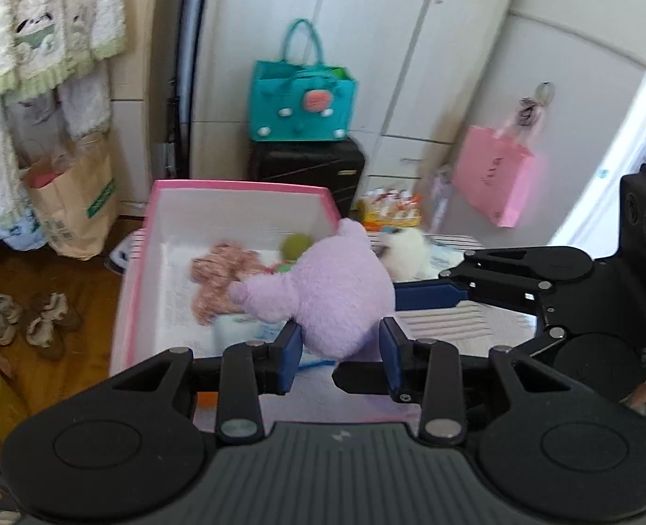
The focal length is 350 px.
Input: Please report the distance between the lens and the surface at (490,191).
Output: Roughly 1051 mm.
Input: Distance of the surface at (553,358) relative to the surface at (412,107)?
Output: Roughly 1239 mm.
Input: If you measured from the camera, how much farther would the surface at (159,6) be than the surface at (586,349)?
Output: Roughly 687 mm.
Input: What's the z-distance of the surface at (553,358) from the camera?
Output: Roughly 121 mm.
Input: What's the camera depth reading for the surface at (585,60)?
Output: Roughly 676 mm.
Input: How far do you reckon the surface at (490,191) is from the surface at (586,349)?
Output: Roughly 1074 mm.
